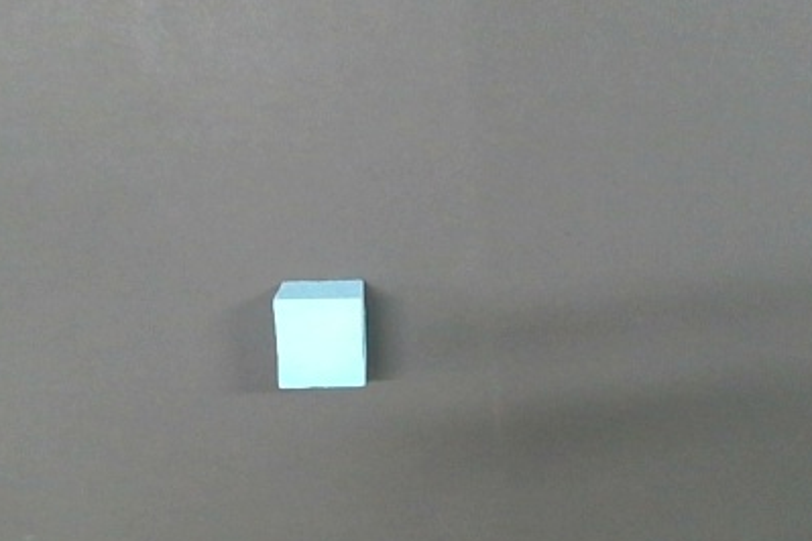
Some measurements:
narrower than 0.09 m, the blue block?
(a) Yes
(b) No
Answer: a
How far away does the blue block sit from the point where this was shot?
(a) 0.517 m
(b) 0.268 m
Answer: a
